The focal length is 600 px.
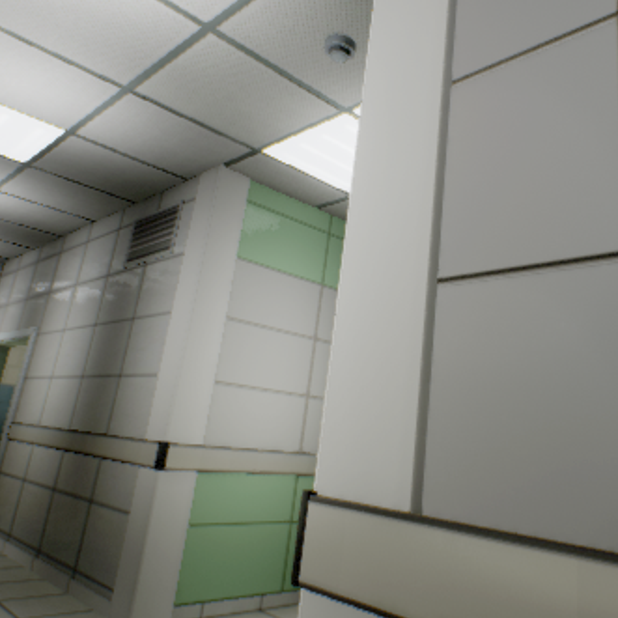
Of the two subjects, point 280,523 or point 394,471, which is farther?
point 280,523

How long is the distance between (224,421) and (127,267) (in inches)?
76.3

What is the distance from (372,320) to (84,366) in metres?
5.19

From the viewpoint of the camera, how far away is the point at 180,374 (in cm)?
458

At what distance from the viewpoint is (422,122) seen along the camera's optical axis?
1.38 meters

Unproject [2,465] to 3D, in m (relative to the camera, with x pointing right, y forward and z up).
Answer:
(-3.14, 7.08, -1.59)

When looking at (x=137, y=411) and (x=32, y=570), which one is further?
(x=32, y=570)

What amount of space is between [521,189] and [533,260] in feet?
0.52

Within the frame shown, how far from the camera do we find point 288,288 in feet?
17.3

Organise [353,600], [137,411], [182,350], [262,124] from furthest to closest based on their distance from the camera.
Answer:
[137,411] → [182,350] → [262,124] → [353,600]

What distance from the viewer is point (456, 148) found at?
1.31 meters

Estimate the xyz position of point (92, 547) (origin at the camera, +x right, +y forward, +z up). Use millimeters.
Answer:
(-1559, 4983, -1747)

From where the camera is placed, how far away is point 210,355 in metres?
4.74

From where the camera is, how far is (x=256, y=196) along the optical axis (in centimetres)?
514

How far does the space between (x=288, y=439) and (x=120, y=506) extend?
4.27 ft

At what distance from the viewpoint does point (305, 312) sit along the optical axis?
5.37m

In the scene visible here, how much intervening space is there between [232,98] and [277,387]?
2390 mm

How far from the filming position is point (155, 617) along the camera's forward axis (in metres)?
4.38

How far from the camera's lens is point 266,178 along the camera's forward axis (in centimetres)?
503

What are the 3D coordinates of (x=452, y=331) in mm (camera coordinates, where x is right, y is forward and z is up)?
(301, 1210, -43)

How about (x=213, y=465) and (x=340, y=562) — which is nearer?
(x=340, y=562)

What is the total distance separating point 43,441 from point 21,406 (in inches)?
44.6

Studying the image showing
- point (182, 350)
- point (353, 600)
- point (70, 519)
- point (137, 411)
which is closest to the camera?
point (353, 600)
